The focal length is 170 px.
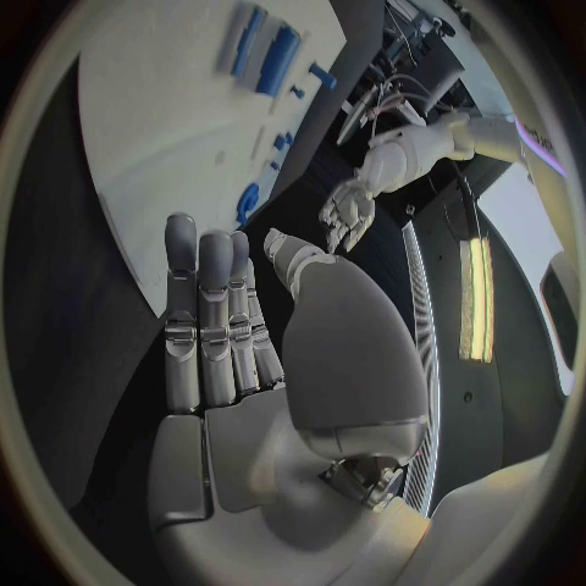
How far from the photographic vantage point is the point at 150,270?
0.16 m

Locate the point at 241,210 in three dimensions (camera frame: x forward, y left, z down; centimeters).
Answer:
(30.6, 9.3, -13.0)

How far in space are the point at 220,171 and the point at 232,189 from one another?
0.201 ft

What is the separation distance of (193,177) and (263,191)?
26.5 cm

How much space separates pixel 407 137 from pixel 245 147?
0.35 metres

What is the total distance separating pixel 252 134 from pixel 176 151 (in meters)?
0.12

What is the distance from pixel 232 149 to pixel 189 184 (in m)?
0.07

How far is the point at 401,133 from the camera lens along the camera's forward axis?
0.852ft

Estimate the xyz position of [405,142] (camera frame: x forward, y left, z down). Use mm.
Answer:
(254, -265, -269)

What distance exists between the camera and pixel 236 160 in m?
0.20

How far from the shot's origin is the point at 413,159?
0.852 feet

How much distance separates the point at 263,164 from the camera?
0.28 metres

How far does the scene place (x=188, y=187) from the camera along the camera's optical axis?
0.15m

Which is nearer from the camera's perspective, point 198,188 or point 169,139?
point 169,139

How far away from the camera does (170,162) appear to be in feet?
0.34

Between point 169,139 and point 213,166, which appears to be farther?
point 213,166

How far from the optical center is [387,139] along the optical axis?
0.888ft

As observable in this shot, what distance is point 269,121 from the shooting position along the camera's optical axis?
0.19m

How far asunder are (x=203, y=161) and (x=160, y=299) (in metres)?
0.17

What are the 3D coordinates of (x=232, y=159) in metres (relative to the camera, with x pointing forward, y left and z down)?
(0.189, 0.075, -0.144)
